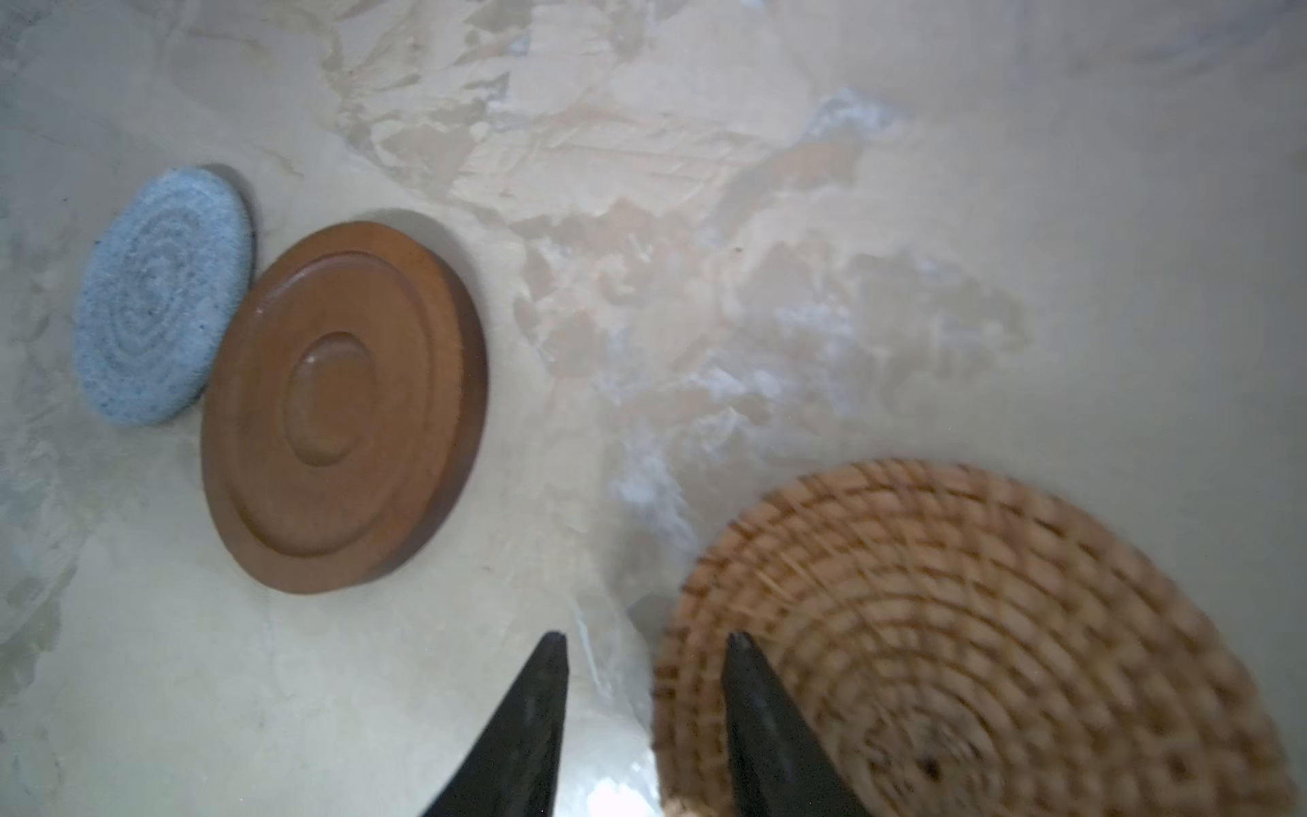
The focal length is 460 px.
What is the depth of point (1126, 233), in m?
0.094
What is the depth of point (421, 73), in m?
0.168
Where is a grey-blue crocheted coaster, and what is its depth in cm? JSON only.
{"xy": [165, 282], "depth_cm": 18.9}
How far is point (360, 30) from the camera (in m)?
0.183
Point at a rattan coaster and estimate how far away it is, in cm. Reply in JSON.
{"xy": [1005, 673], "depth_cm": 8.7}
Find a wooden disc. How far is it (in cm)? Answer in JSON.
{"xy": [347, 387], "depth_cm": 14.8}
